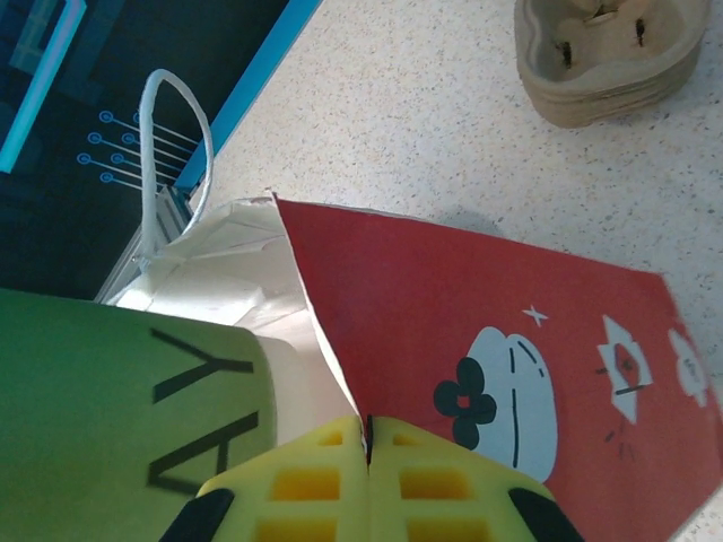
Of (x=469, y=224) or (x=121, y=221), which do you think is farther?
(x=121, y=221)

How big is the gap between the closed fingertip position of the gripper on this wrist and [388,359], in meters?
0.02

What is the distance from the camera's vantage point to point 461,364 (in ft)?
0.37

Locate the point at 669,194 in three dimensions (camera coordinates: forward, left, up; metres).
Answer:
(0.320, -0.224, 0.059)

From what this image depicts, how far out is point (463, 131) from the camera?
425 mm

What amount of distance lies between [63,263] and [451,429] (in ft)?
2.69

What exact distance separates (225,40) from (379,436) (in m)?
0.68

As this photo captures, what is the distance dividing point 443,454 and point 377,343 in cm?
3.1

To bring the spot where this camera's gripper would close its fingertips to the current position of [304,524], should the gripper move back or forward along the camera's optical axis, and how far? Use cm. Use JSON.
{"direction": "back", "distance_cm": 3.6}

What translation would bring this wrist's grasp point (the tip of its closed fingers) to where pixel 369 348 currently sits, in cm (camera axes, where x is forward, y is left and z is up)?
(0.2, 0.0, 1.9)

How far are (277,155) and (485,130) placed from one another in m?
0.28

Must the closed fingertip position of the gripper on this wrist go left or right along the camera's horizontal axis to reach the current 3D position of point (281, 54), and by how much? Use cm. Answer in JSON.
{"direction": "left", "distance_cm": 11.5}

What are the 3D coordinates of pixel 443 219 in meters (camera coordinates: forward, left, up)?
(0.424, -0.077, 0.054)

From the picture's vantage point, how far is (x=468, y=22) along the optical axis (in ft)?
1.44

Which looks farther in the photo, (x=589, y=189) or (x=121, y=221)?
(x=121, y=221)

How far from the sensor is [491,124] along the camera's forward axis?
409mm

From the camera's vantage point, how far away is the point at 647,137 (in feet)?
1.09

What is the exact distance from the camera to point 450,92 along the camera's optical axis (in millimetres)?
440

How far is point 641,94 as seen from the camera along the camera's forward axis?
10.94 inches

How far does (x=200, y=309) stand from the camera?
0.16 metres

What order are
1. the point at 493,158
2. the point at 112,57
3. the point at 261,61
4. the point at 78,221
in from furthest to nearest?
1. the point at 78,221
2. the point at 261,61
3. the point at 112,57
4. the point at 493,158

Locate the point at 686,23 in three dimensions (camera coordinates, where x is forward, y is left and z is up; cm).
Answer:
(25.4, -18.7, 14.6)

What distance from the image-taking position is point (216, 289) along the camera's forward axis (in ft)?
0.49

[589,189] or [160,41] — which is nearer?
[589,189]

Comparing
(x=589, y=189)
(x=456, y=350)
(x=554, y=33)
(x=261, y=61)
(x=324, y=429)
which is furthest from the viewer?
(x=261, y=61)

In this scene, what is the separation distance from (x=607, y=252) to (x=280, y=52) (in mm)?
507

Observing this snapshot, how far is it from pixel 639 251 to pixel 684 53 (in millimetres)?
134
